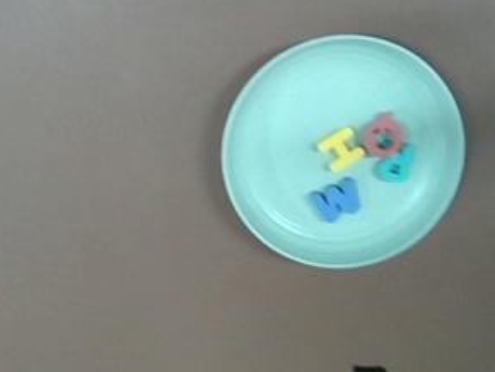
What distance separates the mint green plate from the camera?
approx. 0.557 m
How broad is the mint green plate?
approx. 0.200 m
